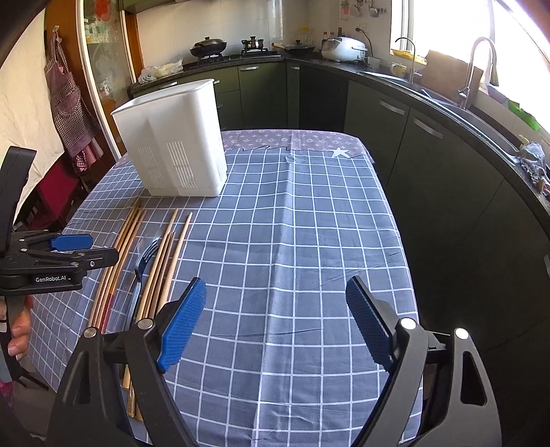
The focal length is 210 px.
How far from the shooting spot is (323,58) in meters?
1.217

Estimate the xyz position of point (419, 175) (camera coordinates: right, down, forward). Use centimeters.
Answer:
(51.8, -18.1, 60.3)

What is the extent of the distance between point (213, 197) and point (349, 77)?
0.927m

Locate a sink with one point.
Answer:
[447,100]

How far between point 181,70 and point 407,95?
1.734 meters

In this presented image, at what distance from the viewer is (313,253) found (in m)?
0.228

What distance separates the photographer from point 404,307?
17.7 cm

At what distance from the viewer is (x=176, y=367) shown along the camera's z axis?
0.151m

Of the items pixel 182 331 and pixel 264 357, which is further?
pixel 264 357

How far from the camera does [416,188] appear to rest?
25.23 inches

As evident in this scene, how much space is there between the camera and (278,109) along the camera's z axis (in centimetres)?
168.7

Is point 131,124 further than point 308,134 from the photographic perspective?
No

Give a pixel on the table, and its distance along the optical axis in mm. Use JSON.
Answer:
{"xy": [309, 241], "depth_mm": 240}

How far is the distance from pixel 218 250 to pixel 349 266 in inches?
5.76

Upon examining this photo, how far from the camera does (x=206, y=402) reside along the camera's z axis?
0.425 ft

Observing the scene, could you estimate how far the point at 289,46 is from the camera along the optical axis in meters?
1.326

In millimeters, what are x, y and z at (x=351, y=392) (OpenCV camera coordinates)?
(67, 142, 131)

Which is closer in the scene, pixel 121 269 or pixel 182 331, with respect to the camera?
pixel 182 331

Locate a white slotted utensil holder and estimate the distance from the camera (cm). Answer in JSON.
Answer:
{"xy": [174, 144], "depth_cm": 22.8}

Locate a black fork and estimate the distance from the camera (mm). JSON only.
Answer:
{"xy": [143, 265], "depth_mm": 221}

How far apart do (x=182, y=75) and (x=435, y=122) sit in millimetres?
1658
